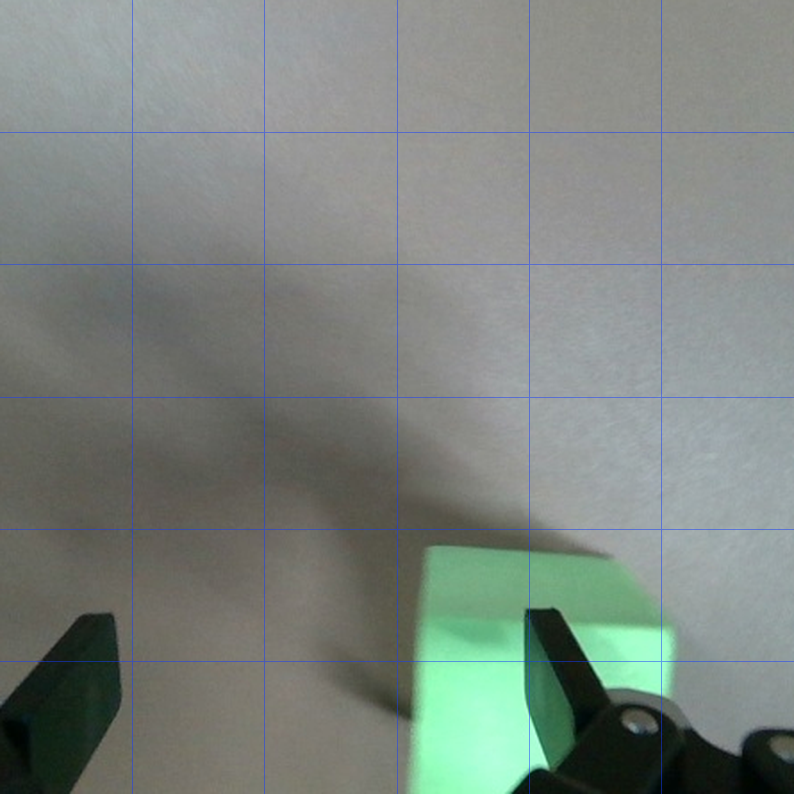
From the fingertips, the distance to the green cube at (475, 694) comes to 40 millimeters.
